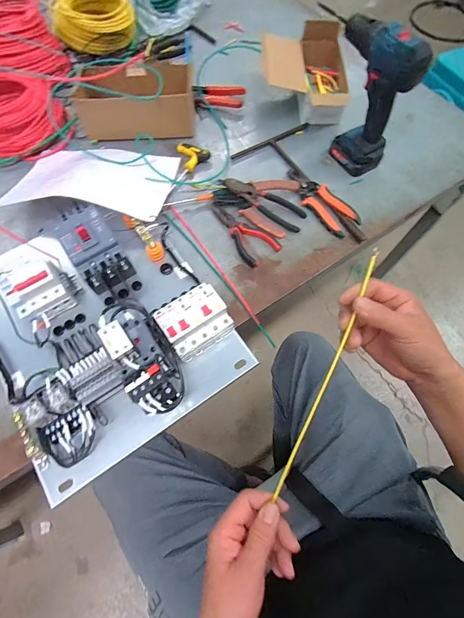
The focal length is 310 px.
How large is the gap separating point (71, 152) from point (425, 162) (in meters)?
0.700

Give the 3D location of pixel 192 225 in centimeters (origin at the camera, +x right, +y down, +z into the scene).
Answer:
(-7.2, -15.3, 57.7)

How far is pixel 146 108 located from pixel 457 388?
69.8 cm

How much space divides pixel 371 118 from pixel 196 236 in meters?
0.365

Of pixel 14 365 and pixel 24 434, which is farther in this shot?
pixel 14 365

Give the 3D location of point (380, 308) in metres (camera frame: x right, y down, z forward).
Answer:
(0.157, -0.001, 0.331)

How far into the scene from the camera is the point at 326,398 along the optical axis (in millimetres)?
572

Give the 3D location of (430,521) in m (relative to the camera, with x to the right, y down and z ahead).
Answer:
(0.295, 0.316, 0.465)

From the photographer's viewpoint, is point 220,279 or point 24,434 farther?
point 220,279

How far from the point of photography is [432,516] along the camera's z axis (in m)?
0.482

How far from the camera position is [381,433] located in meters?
0.525

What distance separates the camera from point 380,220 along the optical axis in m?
0.576

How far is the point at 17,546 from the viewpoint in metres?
0.901

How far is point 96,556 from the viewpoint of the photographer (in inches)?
34.85

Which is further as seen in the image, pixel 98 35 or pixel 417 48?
pixel 98 35

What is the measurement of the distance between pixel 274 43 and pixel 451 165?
17.62 inches

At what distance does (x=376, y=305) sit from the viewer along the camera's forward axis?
0.332 metres

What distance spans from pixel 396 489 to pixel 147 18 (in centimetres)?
114.1

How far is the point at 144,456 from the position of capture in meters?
0.573

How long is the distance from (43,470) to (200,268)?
1.206 feet

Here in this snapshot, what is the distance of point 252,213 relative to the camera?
0.571m

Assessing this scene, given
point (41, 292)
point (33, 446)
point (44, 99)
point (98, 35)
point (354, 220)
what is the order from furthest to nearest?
point (98, 35)
point (44, 99)
point (354, 220)
point (41, 292)
point (33, 446)

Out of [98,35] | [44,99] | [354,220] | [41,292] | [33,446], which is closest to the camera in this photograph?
[33,446]
